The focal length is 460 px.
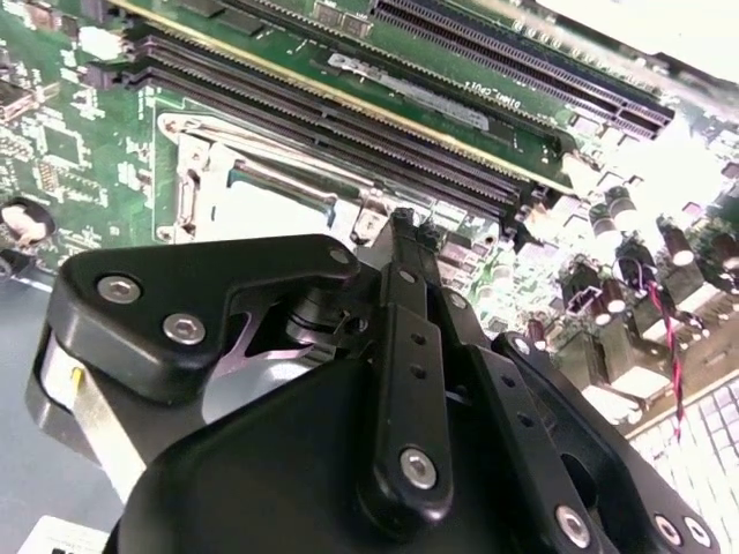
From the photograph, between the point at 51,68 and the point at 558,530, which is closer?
the point at 558,530

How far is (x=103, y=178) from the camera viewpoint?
7.49 inches

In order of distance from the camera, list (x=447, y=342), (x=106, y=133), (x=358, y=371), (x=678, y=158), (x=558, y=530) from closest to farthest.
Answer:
1. (x=558, y=530)
2. (x=358, y=371)
3. (x=447, y=342)
4. (x=678, y=158)
5. (x=106, y=133)

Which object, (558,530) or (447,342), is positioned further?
(447,342)

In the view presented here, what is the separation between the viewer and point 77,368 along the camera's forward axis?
0.071 meters

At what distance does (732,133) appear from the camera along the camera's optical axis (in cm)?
13.4

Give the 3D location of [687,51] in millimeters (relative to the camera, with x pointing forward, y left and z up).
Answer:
(63, -45, 31)

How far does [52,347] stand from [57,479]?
6.01 inches

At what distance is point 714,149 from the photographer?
13.8cm

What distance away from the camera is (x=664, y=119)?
12.5cm

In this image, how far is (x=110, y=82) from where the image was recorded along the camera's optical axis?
14.1 centimetres

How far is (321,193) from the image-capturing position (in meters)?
0.169

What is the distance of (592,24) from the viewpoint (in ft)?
0.208

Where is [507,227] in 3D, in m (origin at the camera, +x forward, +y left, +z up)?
(0.154, -0.047, 0.016)

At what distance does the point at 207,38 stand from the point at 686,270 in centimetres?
17.1

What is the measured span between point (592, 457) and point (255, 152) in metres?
0.139

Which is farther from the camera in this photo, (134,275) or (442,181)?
(442,181)

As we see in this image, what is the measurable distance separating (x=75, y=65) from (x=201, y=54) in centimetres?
5.2

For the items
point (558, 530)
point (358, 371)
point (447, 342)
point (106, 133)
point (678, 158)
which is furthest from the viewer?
point (106, 133)

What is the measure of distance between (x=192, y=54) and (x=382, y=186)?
75mm

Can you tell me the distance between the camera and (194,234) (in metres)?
0.195

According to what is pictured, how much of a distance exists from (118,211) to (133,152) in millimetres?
36

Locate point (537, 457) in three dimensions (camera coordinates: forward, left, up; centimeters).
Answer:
(7.4, -2.8, -3.0)
